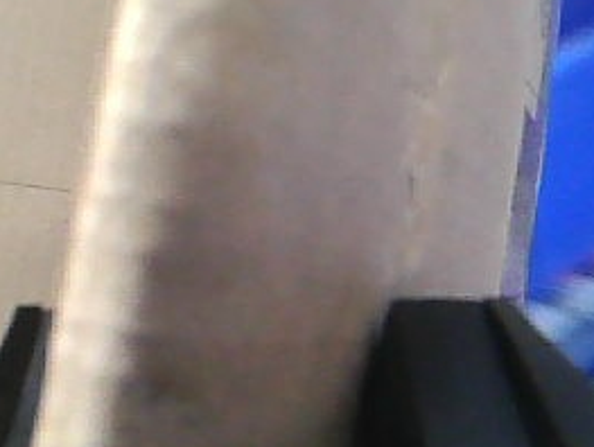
deeper of the spot at pixel (290, 265) and the spot at pixel (516, 129): the spot at pixel (516, 129)
camera-to-spot at pixel (396, 434) distance: 0.096 meters
farther target (the spot at pixel (111, 247), the spot at pixel (581, 154)): the spot at pixel (581, 154)
